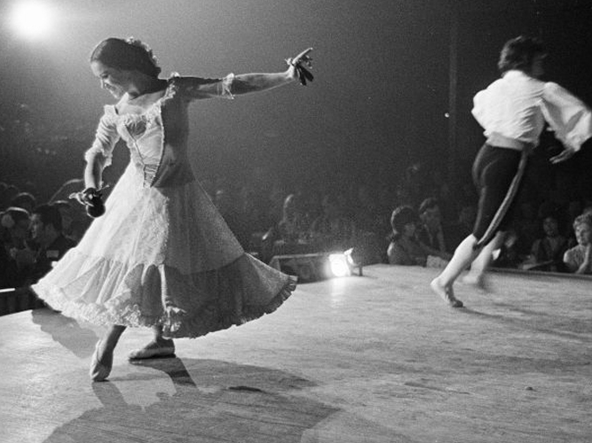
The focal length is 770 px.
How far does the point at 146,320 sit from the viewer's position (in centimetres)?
323

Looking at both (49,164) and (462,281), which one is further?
(49,164)

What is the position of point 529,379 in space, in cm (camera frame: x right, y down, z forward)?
(104, 70, 345)

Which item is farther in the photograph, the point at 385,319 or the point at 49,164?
the point at 49,164

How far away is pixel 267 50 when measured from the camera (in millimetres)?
13034

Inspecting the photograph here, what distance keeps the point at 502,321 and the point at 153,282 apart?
2524 mm

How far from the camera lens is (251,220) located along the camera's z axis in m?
10.2

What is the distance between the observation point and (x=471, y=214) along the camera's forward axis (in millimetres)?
9866

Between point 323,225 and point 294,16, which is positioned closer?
point 323,225

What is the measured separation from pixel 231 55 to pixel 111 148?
9.72m

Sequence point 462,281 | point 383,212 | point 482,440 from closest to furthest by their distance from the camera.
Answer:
point 482,440, point 462,281, point 383,212

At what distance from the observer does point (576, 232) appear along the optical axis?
25.3ft

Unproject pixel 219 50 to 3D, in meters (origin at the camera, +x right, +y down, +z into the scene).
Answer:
(-1.28, -2.88, 12.97)

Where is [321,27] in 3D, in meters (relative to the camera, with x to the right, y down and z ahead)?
(0.43, -3.23, 12.89)

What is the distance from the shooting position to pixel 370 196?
38.2ft

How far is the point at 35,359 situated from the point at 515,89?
3.27m

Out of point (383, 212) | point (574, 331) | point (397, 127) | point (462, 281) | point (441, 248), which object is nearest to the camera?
point (574, 331)

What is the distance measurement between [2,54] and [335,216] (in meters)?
6.51

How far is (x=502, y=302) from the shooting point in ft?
18.6

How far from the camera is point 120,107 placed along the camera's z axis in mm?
3581

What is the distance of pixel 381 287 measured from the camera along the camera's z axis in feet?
21.3

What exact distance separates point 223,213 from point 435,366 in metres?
5.51

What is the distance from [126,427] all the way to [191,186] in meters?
1.24
